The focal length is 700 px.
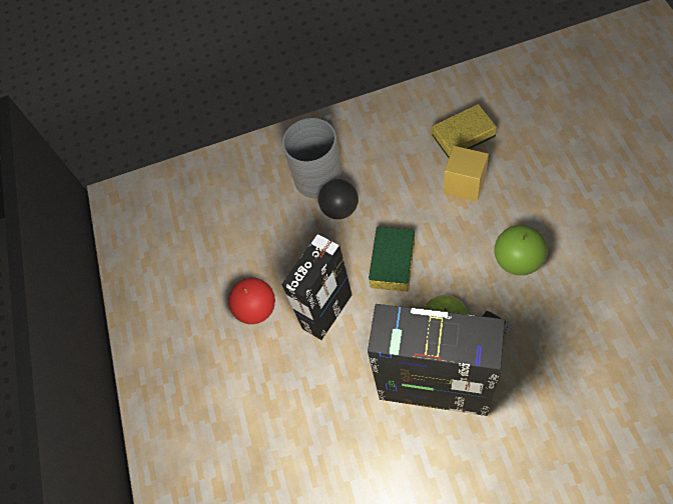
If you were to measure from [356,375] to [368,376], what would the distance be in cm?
1.8

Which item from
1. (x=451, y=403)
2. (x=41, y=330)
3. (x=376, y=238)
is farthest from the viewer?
(x=376, y=238)

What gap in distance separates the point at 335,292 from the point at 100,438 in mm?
398

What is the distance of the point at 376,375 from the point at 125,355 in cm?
43.4

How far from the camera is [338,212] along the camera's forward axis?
112.3 centimetres

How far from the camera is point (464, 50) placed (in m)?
2.223

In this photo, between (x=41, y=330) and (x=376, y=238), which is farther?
(x=376, y=238)

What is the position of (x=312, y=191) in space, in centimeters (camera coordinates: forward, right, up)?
(117.3, -4.0, 10.2)

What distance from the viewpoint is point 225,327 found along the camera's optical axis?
3.622 ft

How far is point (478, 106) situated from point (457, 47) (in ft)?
3.650

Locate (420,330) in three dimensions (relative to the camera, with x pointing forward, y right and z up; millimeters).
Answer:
(832, 99, -93)

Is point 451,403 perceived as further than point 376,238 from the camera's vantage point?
No

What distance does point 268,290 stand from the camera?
1.067m

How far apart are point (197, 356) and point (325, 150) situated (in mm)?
413

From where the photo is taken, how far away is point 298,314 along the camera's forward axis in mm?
1019

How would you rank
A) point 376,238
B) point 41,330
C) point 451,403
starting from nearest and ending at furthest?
point 41,330, point 451,403, point 376,238

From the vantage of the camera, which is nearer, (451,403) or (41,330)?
(41,330)

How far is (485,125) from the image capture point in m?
1.185

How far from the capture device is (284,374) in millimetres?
1057

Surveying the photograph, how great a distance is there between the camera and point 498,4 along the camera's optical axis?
7.519ft

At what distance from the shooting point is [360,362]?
105.2cm

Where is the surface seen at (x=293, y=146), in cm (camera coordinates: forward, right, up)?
(117.0, -7.2, 17.8)

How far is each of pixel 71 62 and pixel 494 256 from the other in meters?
1.896
